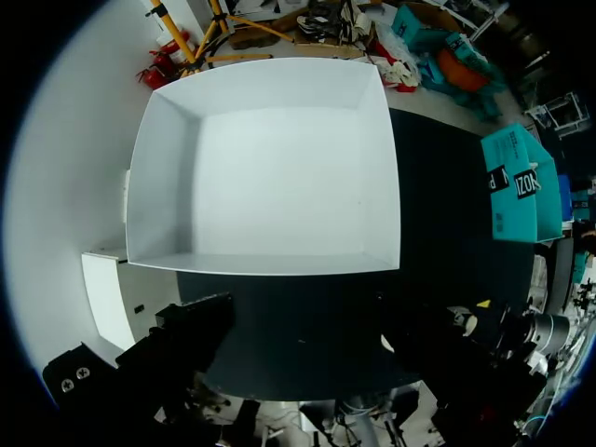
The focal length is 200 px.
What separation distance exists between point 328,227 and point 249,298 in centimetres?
19.8

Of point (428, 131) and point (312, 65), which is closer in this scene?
point (312, 65)

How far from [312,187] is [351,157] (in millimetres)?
95

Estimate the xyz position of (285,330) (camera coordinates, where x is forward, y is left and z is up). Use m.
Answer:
(0.347, 0.035, -0.198)

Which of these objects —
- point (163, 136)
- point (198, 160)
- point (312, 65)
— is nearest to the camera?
point (312, 65)

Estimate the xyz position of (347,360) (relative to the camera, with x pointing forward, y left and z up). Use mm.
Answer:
(348, -96, -286)

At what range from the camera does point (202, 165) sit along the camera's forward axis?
0.343 meters

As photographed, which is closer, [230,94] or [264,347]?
[230,94]

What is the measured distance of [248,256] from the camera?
33.4cm

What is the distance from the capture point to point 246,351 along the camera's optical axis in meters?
0.348

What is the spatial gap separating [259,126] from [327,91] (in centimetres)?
14.6

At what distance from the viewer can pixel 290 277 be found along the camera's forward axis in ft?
1.133

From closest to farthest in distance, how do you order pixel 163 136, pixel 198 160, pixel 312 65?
pixel 312 65, pixel 163 136, pixel 198 160

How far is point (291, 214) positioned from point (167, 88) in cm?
33.7

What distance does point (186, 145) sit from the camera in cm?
34.1

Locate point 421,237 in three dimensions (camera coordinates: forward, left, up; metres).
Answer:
(0.346, -0.238, -0.019)

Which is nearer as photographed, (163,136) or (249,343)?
(163,136)

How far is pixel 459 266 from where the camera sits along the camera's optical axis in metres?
0.347

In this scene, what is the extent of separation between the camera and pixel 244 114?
341mm

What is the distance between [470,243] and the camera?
1.138 feet

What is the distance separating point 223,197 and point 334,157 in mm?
220

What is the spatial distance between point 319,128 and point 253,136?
128 millimetres

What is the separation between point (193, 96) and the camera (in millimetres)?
262
